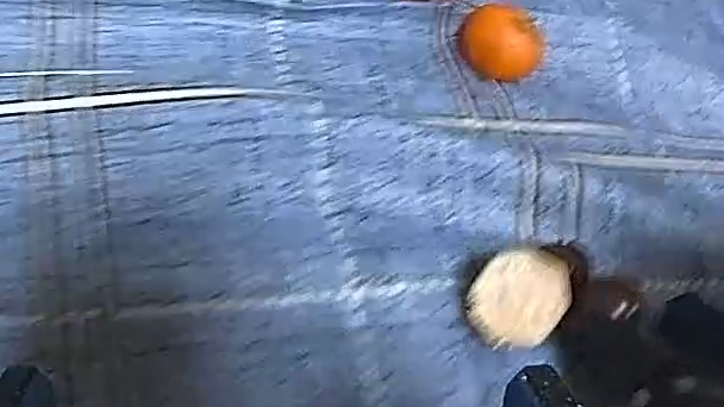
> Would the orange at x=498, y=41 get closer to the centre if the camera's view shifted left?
no
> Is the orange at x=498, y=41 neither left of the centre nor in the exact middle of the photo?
yes
